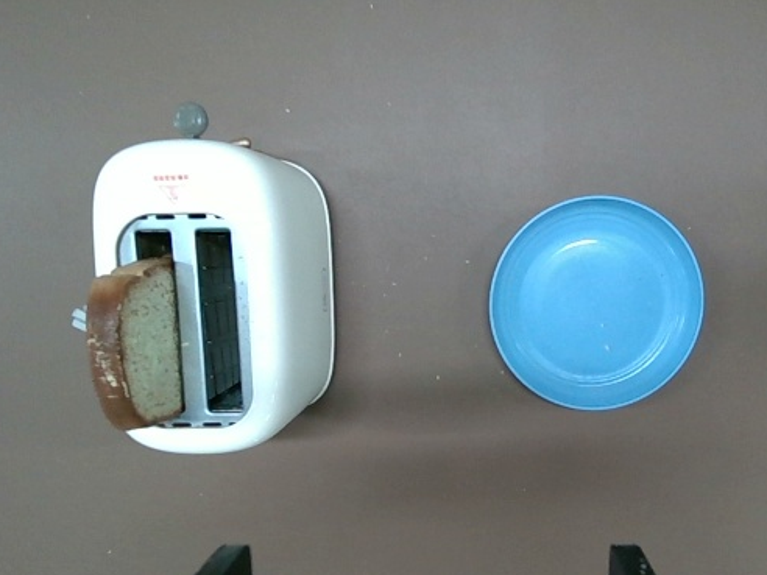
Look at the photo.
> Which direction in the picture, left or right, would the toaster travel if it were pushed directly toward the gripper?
Right
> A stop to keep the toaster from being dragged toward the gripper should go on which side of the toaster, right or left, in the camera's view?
Right
